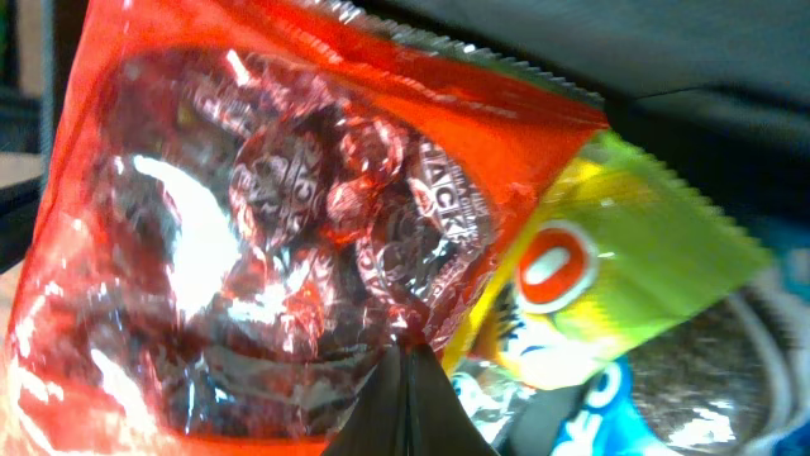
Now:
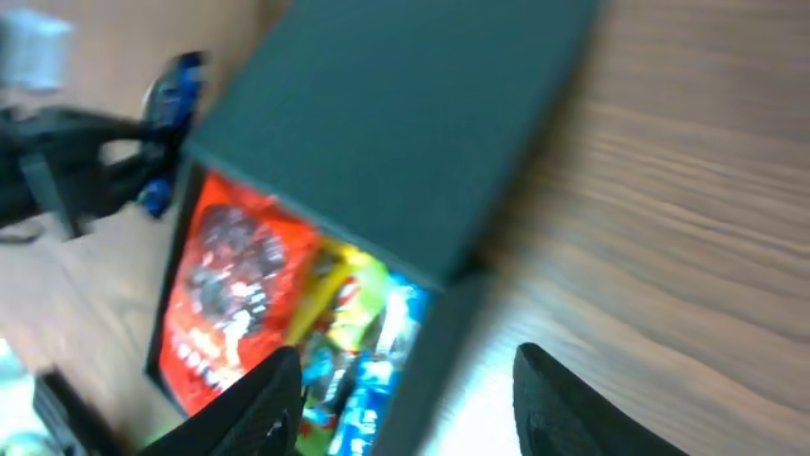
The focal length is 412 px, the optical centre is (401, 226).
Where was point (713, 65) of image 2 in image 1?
out of view
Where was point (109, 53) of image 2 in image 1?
out of view
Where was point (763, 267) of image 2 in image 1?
out of view
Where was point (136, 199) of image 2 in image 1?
out of view
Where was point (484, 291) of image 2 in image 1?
out of view
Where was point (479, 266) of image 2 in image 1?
out of view
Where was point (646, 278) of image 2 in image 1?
out of view
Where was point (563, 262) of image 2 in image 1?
out of view
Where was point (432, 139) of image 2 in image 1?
out of view
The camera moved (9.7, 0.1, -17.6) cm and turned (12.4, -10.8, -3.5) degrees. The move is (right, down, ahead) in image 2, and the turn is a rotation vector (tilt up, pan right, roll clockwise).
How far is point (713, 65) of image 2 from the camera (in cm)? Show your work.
Same point in image 1: out of view, so can't triangulate
Depth by eye ≈ 19.5 cm
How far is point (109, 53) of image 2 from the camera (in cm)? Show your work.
Same point in image 1: out of view, so can't triangulate
Depth by eye ≈ 46.9 cm
